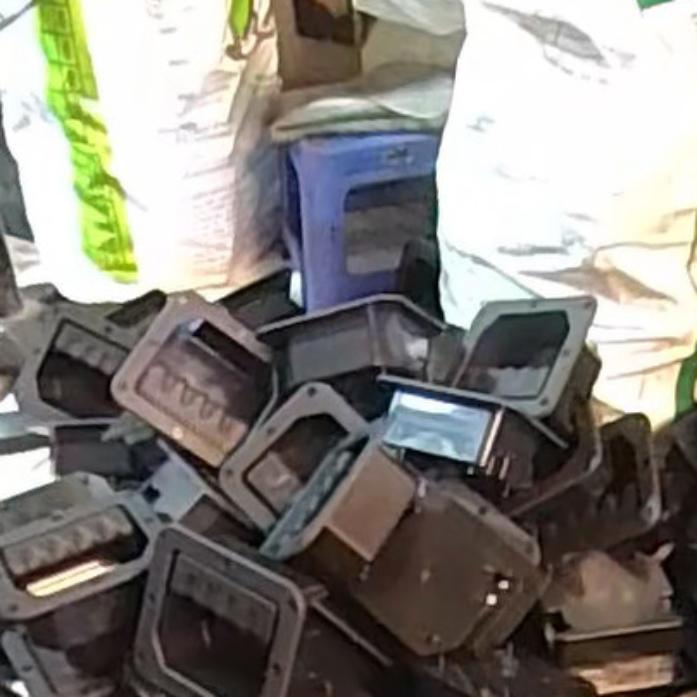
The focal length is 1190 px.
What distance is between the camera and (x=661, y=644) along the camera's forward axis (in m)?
0.990

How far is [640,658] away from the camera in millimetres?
986

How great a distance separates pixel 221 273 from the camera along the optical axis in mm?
1806

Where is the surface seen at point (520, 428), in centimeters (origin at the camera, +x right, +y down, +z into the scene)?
(14.8, 6.9, 101.3)

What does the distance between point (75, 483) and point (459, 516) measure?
42.9cm

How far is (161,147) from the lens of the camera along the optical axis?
67.43 inches

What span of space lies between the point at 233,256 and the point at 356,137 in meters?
0.294

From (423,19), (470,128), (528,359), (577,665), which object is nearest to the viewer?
(577,665)

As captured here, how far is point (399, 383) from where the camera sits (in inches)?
42.14

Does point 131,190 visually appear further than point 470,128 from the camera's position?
Yes

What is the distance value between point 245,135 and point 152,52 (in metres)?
0.163

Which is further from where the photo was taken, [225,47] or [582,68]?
[225,47]

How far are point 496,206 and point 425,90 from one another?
520mm

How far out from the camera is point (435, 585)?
96.0 centimetres

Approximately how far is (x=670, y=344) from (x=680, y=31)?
30.6 centimetres

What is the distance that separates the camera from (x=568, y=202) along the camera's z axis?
1.161 metres

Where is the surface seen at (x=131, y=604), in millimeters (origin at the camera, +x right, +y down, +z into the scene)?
(-177, 212, 987)

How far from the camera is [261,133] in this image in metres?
1.679

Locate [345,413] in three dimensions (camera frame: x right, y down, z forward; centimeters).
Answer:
(-0.1, 5.9, 107.9)

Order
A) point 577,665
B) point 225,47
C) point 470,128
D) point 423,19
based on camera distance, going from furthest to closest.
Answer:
1. point 225,47
2. point 423,19
3. point 470,128
4. point 577,665

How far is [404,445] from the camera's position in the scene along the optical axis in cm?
103.4

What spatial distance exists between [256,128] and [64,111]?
254 millimetres

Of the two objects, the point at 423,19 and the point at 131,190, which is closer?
the point at 423,19
